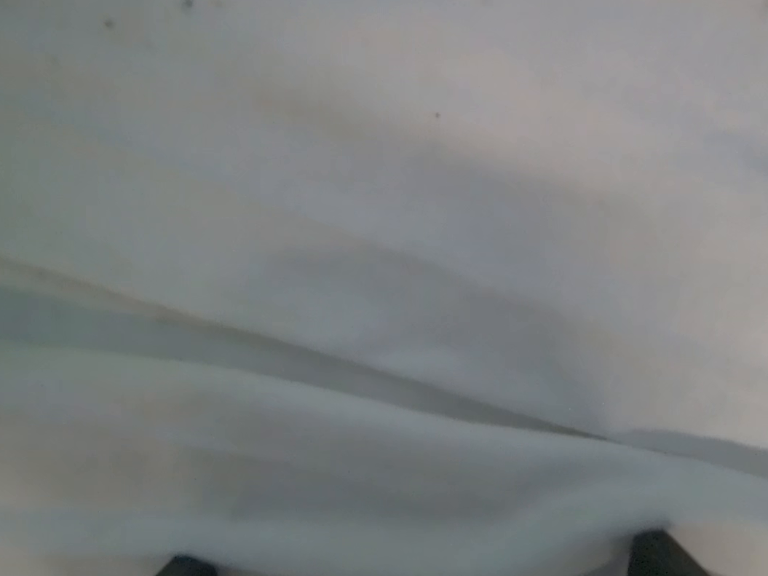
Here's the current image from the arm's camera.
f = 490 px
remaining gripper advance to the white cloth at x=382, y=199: 3 cm
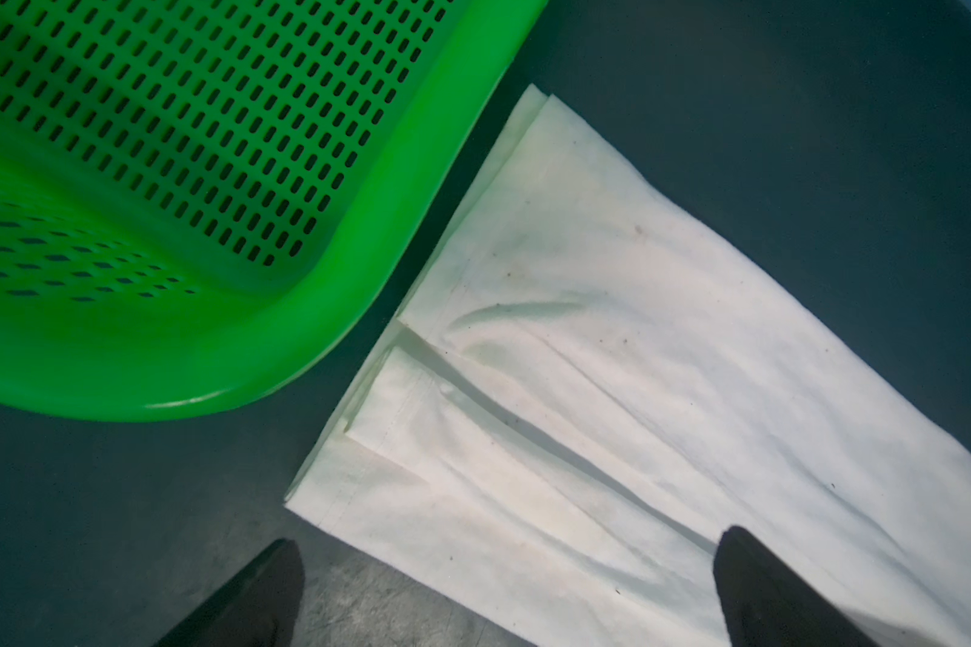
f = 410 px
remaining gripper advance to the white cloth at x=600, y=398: 11 cm
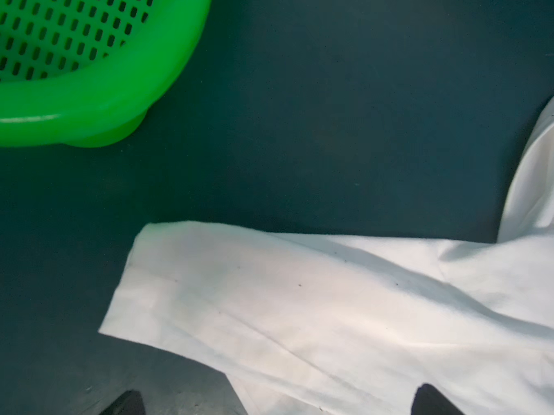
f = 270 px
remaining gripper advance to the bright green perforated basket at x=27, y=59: 12 cm
